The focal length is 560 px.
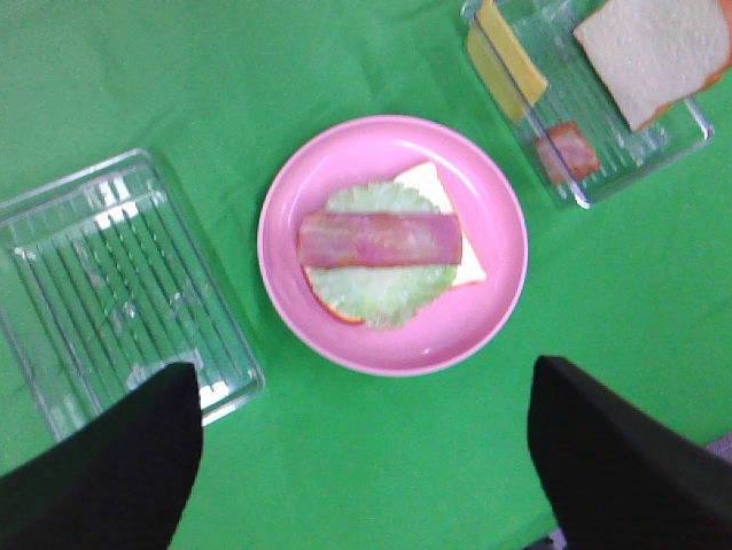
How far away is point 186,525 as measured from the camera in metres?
0.417

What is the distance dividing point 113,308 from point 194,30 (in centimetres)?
23.6

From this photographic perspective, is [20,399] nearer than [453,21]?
Yes

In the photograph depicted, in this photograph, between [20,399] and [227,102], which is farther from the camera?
[227,102]

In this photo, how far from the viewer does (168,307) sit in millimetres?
432

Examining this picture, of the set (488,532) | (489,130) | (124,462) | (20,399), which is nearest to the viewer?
(124,462)

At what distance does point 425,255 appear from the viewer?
432 millimetres

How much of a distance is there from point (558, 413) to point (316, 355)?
0.347m

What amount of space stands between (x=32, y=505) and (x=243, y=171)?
1.329 feet

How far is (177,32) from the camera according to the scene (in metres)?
0.463

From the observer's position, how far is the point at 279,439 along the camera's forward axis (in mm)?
433

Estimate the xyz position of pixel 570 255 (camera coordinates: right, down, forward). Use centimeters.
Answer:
(17.5, -1.7, 48.5)

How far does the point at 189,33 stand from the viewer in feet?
1.522

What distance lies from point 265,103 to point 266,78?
0.073ft

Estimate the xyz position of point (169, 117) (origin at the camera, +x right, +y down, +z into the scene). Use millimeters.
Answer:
(-158, -127, 452)

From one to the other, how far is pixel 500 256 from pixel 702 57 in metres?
0.203

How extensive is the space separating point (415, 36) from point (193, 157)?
22.0cm

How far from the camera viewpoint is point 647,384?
1.578 feet

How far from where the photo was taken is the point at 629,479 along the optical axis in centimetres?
8.4

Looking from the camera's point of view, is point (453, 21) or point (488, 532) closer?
point (488, 532)

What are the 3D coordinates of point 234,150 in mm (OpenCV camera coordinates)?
(-107, -101, 456)

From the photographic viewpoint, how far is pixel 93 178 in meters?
0.437

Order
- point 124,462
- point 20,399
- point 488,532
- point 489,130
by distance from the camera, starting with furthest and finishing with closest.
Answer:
point 489,130 > point 488,532 > point 20,399 > point 124,462
